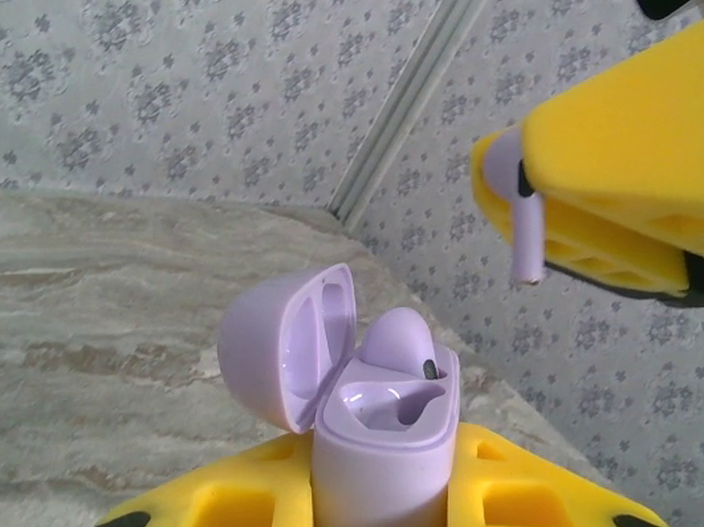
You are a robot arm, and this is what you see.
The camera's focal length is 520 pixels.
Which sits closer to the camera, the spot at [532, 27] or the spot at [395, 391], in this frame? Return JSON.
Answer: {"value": "spot at [395, 391]"}
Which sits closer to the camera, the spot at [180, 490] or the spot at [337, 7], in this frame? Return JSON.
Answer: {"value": "spot at [180, 490]"}
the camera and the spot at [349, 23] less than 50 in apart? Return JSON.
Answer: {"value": true}
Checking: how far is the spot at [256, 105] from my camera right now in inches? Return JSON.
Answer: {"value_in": 25.3}
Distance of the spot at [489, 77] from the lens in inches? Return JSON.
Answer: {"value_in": 28.7}
